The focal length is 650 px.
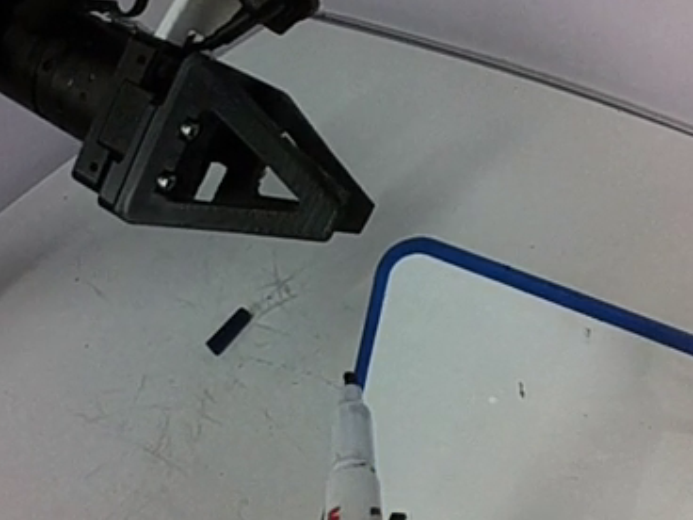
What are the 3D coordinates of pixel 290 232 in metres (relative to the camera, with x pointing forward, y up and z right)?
(0.242, 0.010, -0.021)

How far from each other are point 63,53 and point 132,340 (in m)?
0.28

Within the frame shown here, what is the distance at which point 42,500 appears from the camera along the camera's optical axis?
0.41 m

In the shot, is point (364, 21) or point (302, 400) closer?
point (302, 400)

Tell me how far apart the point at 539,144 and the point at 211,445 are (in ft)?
1.29

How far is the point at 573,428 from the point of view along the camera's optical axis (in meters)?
0.23

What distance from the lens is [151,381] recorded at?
46.6 centimetres

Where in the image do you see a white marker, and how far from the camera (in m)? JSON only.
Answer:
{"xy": [353, 483], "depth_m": 0.108}

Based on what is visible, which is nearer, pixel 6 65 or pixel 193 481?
pixel 6 65

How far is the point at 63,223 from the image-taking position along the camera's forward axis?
61.3 centimetres

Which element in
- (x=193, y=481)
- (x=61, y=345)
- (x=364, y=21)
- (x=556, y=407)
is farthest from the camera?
(x=364, y=21)

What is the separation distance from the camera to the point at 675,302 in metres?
0.44

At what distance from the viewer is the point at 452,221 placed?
53.2 centimetres

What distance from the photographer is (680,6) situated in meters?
0.53

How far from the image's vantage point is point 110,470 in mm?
417

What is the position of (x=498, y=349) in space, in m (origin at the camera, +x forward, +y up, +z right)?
(0.239, -0.034, 0.057)

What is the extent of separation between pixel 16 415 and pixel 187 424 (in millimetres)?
151

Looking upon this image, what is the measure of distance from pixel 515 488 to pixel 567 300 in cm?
8.2
